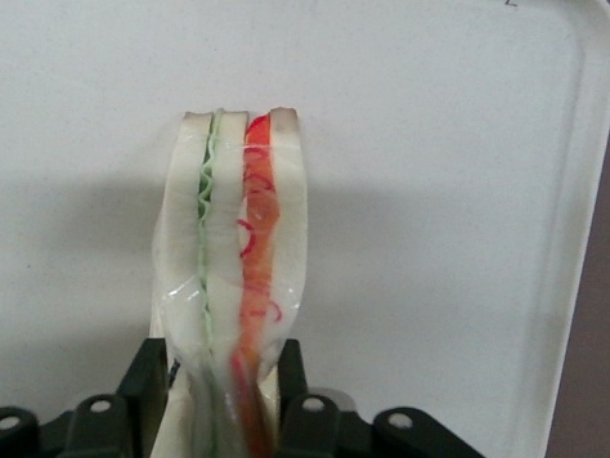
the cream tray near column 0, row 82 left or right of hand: left
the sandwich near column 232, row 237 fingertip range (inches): 1.7
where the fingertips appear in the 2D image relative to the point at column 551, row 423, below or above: above
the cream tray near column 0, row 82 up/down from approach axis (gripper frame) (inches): 3.7 up
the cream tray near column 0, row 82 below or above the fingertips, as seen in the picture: above
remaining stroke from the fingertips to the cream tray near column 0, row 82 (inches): 1.5
